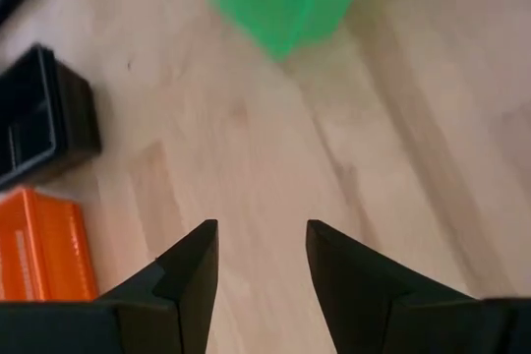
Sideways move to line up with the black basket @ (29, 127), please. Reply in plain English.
The TCP must translate sideways to align with the black basket @ (29, 127), by 264 millimeters to the left.
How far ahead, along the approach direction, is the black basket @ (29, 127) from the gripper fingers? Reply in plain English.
The forward distance from the fingertips along the gripper's pointing direction to the black basket @ (29, 127) is 284 millimeters.
